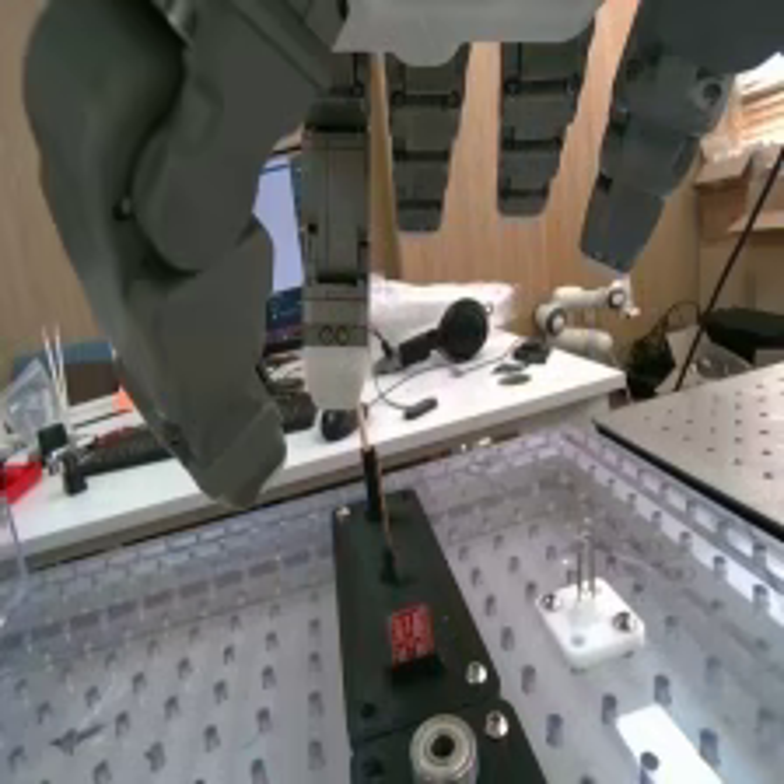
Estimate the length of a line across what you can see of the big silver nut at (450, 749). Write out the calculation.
Physical size ~ 2.3 cm
Edge pixels: (411, 749), (477, 749)
Size in the image = 477 - 411 = 66 px
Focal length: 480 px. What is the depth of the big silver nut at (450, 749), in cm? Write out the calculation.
Depth = focal length * physical size / size in the image = 480 * 2.3 / 66 = 16.7 cm
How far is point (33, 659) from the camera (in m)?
0.296
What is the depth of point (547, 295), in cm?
267.9
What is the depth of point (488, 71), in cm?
246.2
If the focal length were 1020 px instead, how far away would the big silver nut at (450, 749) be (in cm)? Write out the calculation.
Depth = focal length * physical size / size in the image = 1020 * 2.3 / 66 = 35.5 cm
